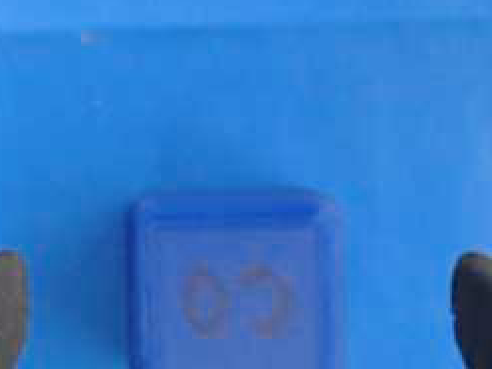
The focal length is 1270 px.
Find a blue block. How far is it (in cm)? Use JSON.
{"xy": [237, 308], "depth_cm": 23.8}
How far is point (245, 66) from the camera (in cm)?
28.0
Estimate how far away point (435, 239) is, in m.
0.284
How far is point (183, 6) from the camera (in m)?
0.279
